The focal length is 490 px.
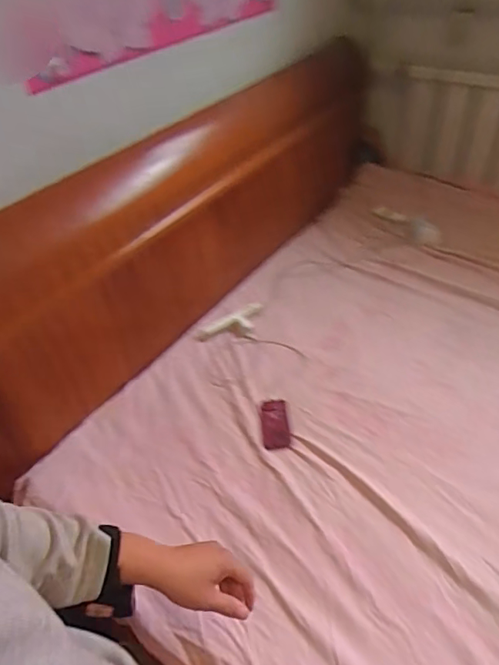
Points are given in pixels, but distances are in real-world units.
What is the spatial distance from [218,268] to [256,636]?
1008mm

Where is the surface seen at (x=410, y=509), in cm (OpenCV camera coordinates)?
(35.3, 38.9, 107.0)

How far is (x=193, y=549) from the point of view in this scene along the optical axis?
0.55 meters

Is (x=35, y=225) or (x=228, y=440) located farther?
(x=228, y=440)

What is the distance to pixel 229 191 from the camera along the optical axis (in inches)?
54.19

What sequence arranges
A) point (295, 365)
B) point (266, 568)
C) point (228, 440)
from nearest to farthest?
point (266, 568) → point (228, 440) → point (295, 365)

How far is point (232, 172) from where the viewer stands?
1.35 m

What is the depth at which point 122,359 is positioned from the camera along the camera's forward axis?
1.49 meters

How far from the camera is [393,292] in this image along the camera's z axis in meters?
1.60

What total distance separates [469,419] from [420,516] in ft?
0.94

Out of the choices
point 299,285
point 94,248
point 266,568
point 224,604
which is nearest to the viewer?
point 224,604

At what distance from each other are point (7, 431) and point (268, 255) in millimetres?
1042

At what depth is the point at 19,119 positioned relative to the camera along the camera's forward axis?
30.13 inches

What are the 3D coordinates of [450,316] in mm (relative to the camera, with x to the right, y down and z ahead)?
(620, -49, 1509)

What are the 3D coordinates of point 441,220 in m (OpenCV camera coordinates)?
(0.706, -0.411, 1.794)

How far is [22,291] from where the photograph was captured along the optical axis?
1.12 metres

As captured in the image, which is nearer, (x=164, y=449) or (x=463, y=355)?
(x=164, y=449)

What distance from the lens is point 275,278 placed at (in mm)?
1672

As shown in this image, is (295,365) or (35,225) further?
(295,365)

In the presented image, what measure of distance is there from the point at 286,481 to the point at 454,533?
1.235 ft

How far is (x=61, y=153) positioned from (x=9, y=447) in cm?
63.9

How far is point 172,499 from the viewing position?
1.14m

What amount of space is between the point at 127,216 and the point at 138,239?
6.1cm
